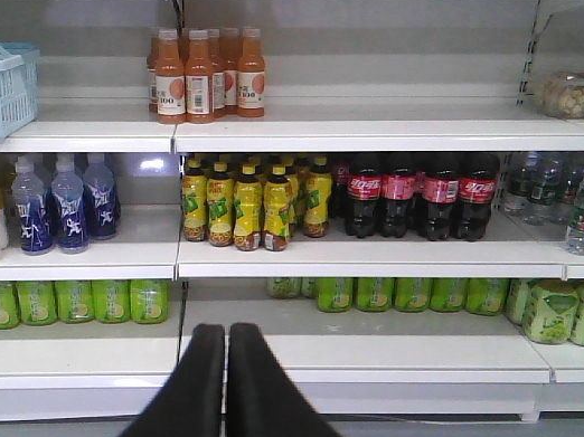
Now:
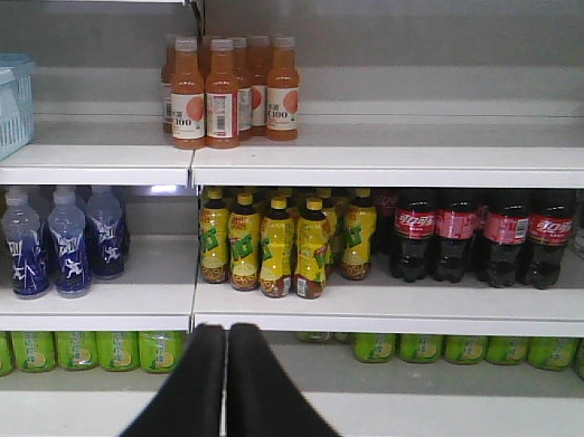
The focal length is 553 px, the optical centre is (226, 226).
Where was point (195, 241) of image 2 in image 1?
[177, 210]
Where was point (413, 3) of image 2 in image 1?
[361, 0]
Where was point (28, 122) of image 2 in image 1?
[33, 102]
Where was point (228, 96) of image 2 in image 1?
[205, 78]
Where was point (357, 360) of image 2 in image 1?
[320, 310]
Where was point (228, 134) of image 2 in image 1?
[205, 111]
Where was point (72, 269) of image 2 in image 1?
[72, 229]
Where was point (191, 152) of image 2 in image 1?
[174, 126]
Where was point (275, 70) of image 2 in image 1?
[245, 57]
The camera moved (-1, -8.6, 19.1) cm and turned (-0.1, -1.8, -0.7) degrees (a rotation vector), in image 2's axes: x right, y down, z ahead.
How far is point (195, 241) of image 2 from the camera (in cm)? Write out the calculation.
In image 1: (177, 210)
Lens distortion: small
Without the rotation = (177, 210) rotated by (0.1, 1.8, 0.7) degrees = (195, 209)
Shift in y = 209 - 241 = -32 px
Pixels from centre = 209 - 226 = -17 px
Depth = (focal length · move down - pixels from centre · move ahead) / shift = (553 · (-8.6) - (-17) · 19.1) / (-32) = (-4755.8 - (-324.7)) / (-32) = -4431.1 / (-32) = 138.5 cm
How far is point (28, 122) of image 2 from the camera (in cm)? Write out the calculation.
In image 1: (33, 102)
Lens distortion: small
Without the rotation = (33, 102) rotated by (0.1, 1.8, 0.7) degrees = (54, 100)
Shift in x = 54 - 28 = 26 px
Pixels from centre = 54 - 226 = -172 px
Depth = (focal length · move right - pixels from centre · move ahead) / shift = (553 · (-1) - (-172) · 19.1) / 26 = (-553 - (-3285.2)) / 26 = 2732.2 / 26 = 105.1 cm
